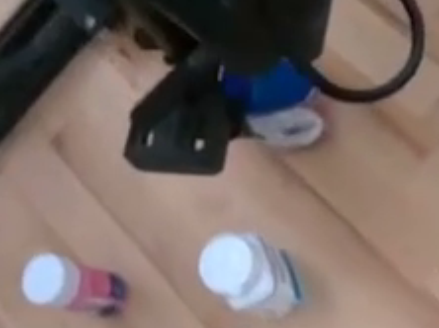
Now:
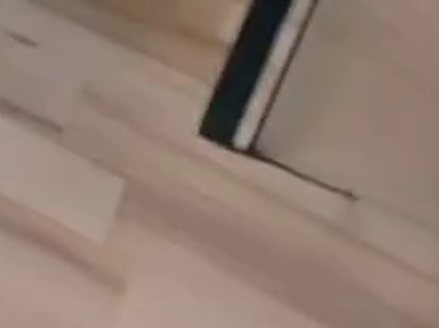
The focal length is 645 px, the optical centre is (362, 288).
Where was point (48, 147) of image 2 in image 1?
[400, 41]
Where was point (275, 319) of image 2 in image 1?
out of view
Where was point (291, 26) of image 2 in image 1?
out of view
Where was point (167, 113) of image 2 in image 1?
out of view
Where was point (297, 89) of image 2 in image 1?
out of view
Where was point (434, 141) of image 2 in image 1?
out of view
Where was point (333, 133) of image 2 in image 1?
out of view
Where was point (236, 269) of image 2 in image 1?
out of view
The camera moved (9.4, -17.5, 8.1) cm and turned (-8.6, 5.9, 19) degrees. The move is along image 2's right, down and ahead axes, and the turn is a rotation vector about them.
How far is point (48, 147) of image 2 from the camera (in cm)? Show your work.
In image 1: (400, 41)
Lens distortion: small
With the camera's turn undone = (400, 41) rotated by (8.6, -5.9, -19) degrees = (229, -65)
Disparity in y = -65 - 147 = -212 px
Pixels from centre = -65 - 288 = -353 px
Depth = (focal length * move down - pixels from centre * move ahead) / disparity = (645 * (-17.5) - (-353) * 8.1) / (-212) = (-11287.5 - (-2859.3)) / (-212) = -8428.2 / (-212) = 39.8 cm
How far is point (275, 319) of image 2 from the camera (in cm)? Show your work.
In image 1: out of view, so can't triangulate
Estimated depth ~ 36.9 cm
